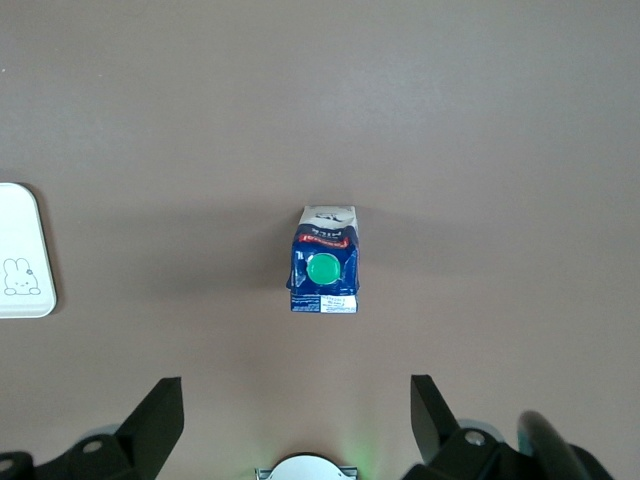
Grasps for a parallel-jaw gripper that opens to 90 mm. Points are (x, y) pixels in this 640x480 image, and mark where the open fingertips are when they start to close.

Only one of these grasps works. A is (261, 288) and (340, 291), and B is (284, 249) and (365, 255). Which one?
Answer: B

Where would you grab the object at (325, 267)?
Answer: [[283, 267], [365, 268]]

